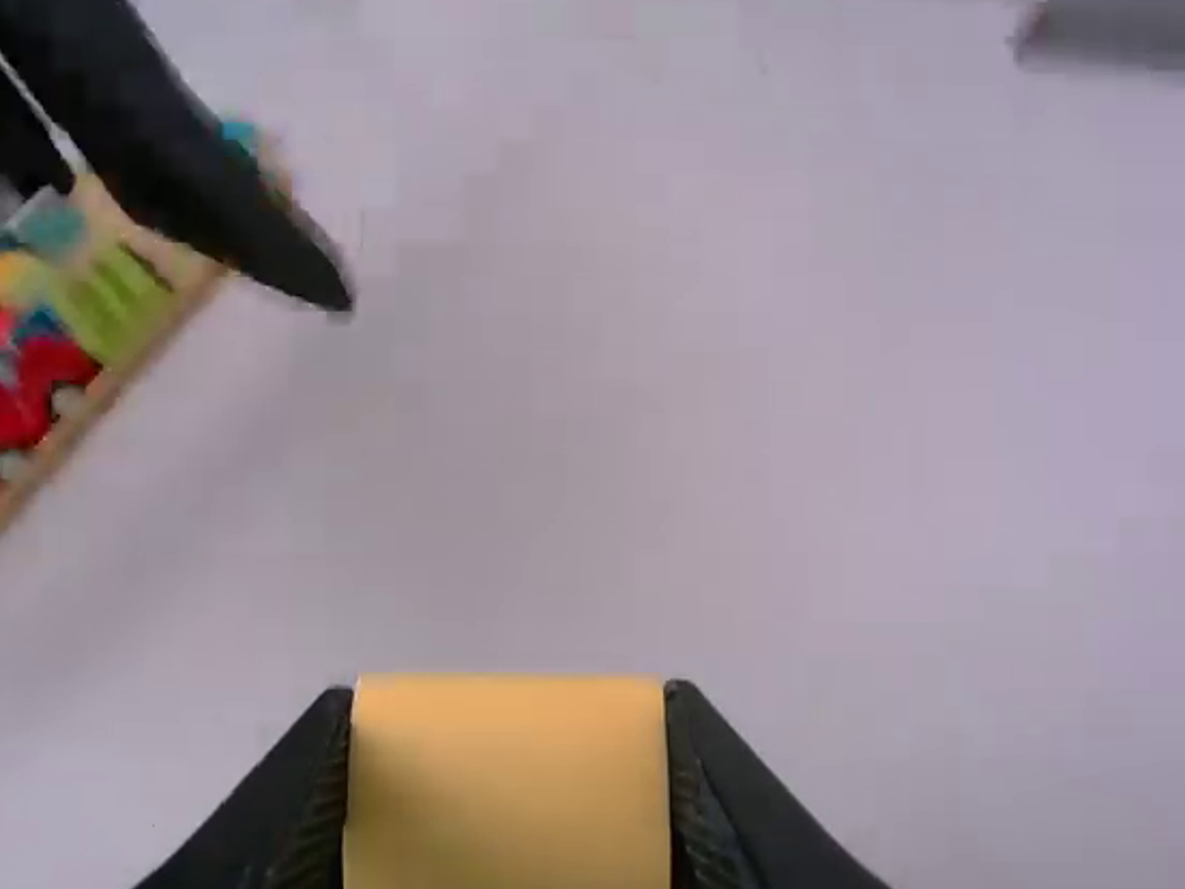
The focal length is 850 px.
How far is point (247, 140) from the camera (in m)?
0.53
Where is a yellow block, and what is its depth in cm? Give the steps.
Position in the image: (509, 799)
Edge pixels: (350, 803), (666, 803)
Apparent size = 666 - 350 = 316 px
True size: about 3.0 cm
Depth = focal length * true size / apparent size = 850 * 3.0 / 316 = 8.1 cm
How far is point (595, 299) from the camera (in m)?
0.34
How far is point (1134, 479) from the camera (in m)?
0.21
